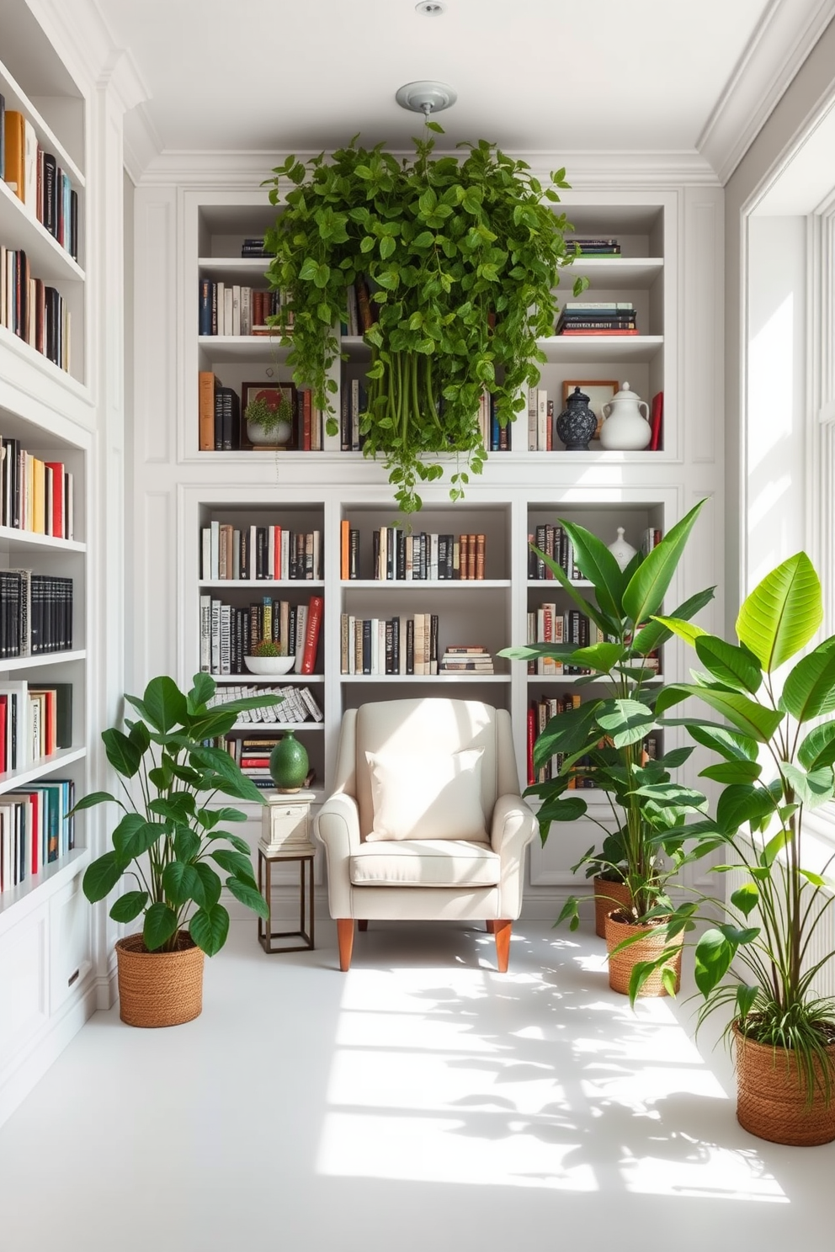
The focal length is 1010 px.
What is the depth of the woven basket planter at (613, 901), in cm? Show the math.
Endpoints: (601, 879), (604, 938)
Actual span ≈ 21.6 cm
Apparent span = sqrt((604 - 601)^2 + (938 - 879)^2) = 59 px
Distance = focal length * actual span / apparent span = 1010 * 21.6 / 59 = 369.8 cm
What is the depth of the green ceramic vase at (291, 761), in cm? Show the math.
Endpoints: (288, 731), (288, 792)
Actual span ≈ 21.8 cm
Apparent span = 792 - 731 = 61 px
Distance = focal length * actual span / apparent span = 1010 * 21.8 / 61 = 361.0 cm
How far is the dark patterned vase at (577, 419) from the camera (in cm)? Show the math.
Endpoints: (588, 397), (565, 448)
Actual span ≈ 22.5 cm
Apparent span = sqrt((588 - 565)^2 + (448 - 397)^2) = 56 px
Distance = focal length * actual span / apparent span = 1010 * 22.5 / 56 = 405.8 cm
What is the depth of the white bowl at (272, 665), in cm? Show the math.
Endpoints: (245, 662), (294, 662)
Actual span ≈ 19.6 cm
Apparent span = 294 - 245 = 49 px
Distance = focal length * actual span / apparent span = 1010 * 19.6 / 49 = 404.0 cm
